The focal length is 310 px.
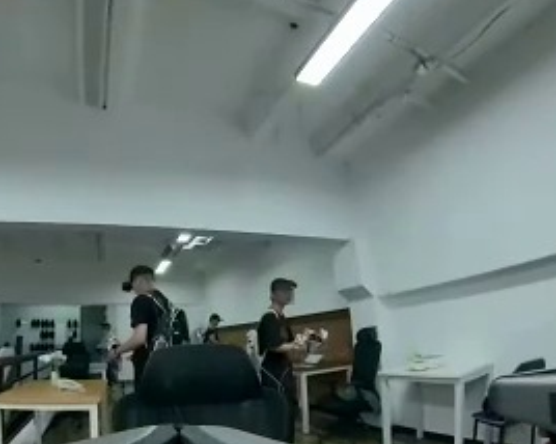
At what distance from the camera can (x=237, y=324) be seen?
18.261 feet

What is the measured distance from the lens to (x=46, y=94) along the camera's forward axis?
2432 mm

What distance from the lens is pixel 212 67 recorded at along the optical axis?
8.984ft

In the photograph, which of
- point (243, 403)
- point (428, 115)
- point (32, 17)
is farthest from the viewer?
point (428, 115)

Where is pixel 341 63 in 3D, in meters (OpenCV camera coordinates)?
(0.610, -1.419, 2.822)

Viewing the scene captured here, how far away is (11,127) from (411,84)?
3.577 m

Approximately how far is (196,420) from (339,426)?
3.247m

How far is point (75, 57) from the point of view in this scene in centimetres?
225.6

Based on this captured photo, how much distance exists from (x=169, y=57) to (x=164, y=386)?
8.766ft

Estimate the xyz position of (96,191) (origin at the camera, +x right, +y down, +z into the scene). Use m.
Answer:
(-1.528, -0.304, 2.394)

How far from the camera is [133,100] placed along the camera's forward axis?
113.54 inches

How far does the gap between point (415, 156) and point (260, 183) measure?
158.2 cm

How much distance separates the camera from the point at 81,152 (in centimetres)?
244.4

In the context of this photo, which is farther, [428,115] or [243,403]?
[428,115]

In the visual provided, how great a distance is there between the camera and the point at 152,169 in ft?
9.003

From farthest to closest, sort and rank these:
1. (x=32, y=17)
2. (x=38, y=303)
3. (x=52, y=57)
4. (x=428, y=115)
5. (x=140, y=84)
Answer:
(x=38, y=303) > (x=428, y=115) > (x=140, y=84) > (x=52, y=57) > (x=32, y=17)

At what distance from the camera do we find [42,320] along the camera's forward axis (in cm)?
371.1

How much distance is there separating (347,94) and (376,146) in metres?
0.718

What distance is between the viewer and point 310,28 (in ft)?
8.167

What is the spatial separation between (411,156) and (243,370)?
3010 mm

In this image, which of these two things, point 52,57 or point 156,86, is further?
point 156,86

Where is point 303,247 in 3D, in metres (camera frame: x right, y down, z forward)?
(0.395, 0.382, 4.798)

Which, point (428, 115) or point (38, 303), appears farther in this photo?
point (38, 303)
